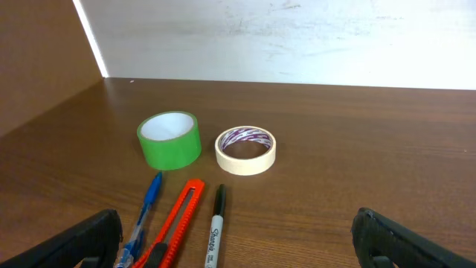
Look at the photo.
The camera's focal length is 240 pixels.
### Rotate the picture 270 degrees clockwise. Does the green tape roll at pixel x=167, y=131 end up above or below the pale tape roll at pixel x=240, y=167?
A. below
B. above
A

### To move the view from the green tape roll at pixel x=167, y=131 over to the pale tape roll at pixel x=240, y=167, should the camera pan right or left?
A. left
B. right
B

